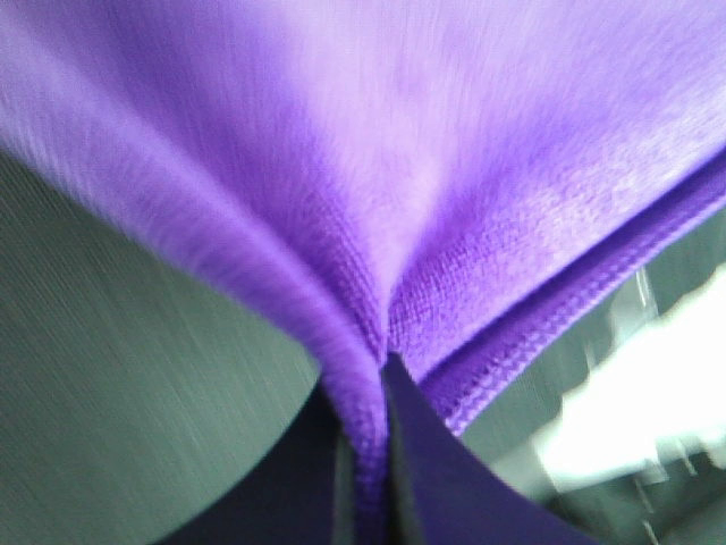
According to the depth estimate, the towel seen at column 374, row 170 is 0.17m from the camera.
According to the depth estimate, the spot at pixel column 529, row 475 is 0.27m from the camera.
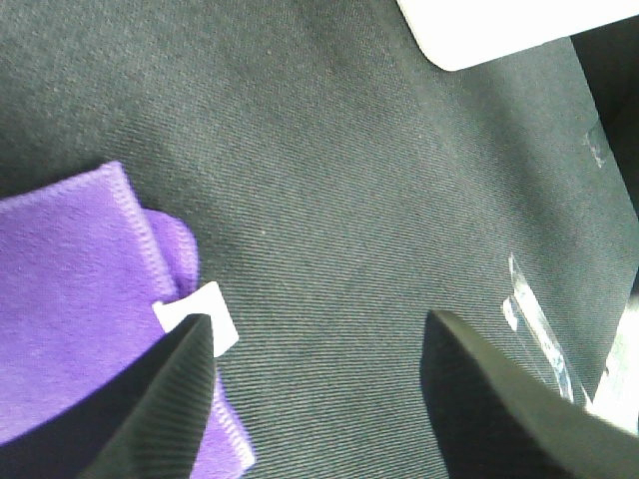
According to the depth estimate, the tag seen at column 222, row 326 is 0.21m from the camera.
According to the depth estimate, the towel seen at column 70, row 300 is 0.17m from the camera.
